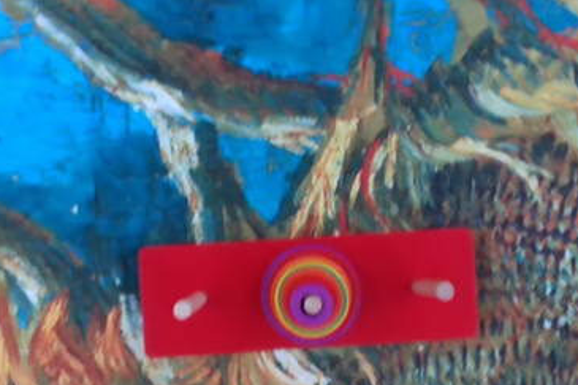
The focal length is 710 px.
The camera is 39.0cm above the table.
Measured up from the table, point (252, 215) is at 0.0cm.
